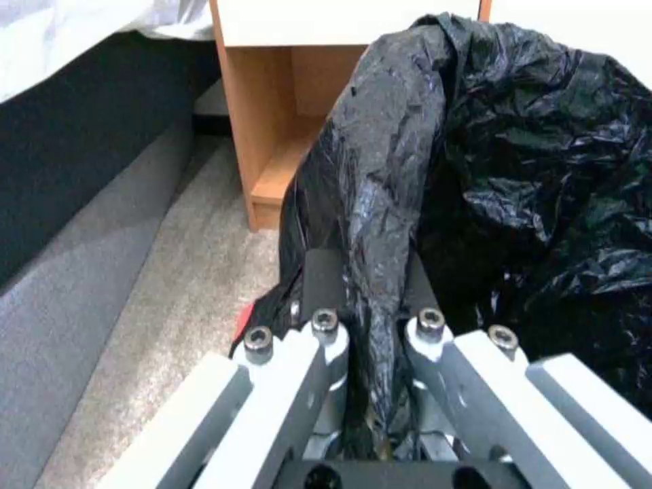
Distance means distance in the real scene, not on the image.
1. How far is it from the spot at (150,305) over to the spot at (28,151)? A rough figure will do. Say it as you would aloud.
two hundred seventy-four millimetres
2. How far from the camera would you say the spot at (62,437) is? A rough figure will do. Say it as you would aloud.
four hundred twenty-nine millimetres
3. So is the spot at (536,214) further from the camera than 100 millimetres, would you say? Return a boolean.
true
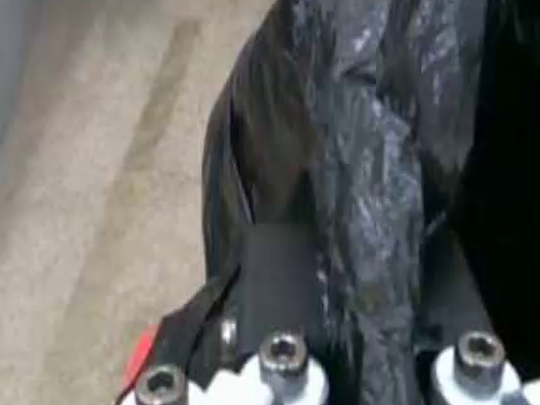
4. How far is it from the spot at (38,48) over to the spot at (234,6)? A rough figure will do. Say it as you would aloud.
three hundred four millimetres
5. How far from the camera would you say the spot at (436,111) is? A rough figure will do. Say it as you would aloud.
one hundred eight millimetres
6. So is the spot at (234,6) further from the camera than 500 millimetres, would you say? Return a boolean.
true
